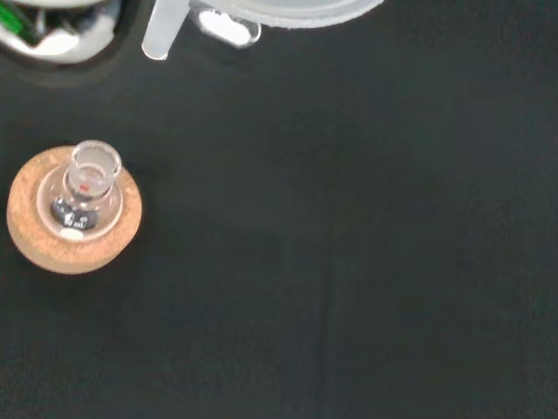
distance camera pixel (304, 96)
(in centimetres)
50.7

distance camera pixel (139, 36)
(in centimetres)
44.4

distance camera pixel (136, 149)
(in centimetres)
41.4

distance camera pixel (9, 189)
(in centimetres)
36.5

distance camera pixel (176, 49)
(in centimetres)
45.7

distance camera pixel (362, 374)
(in centimetres)
44.7

Camera distance of pixel (273, 119) in centimetres?
48.3

